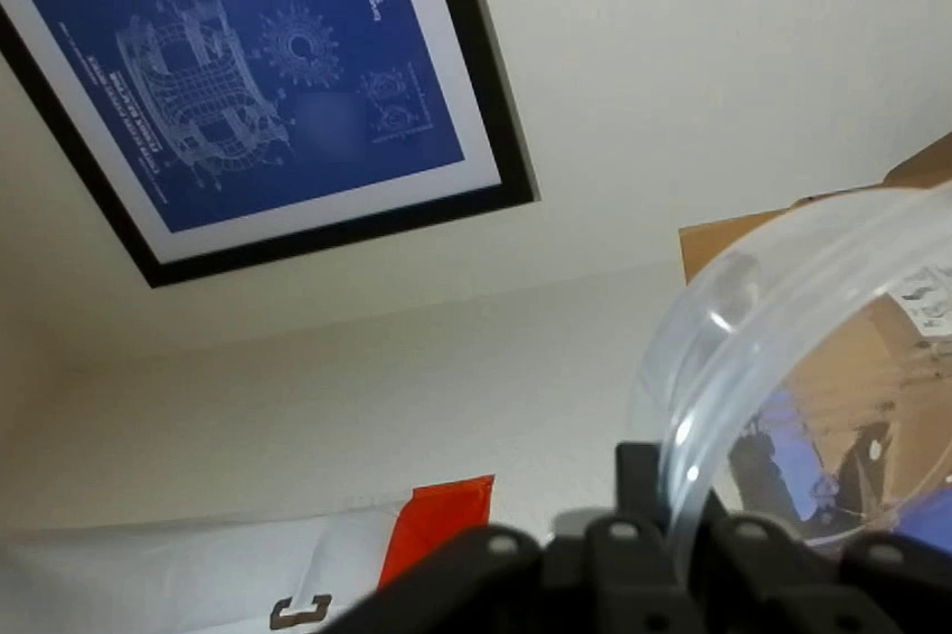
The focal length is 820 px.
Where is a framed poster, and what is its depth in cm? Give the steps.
Location: (283, 126)
Edge pixels: (60, 143), (518, 143)
Span in the image = 518 - 60 = 458 px
True span ≈ 77.7 cm
Distance = focal length * true span / span in the image = 820 * 77.7 / 458 = 139.1 cm
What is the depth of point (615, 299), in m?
1.371
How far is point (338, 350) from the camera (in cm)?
147.4
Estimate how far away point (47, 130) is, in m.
1.389
